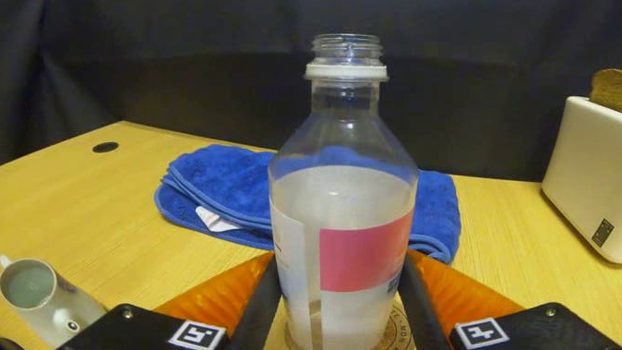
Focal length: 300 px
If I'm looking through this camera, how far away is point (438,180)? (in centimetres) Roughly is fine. 29 centimetres
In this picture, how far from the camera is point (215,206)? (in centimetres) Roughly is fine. 29 centimetres
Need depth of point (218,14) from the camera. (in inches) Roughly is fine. 15 inches
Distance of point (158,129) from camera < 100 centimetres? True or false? True
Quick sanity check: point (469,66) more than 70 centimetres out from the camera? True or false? False
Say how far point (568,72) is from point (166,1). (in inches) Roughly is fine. 26 inches
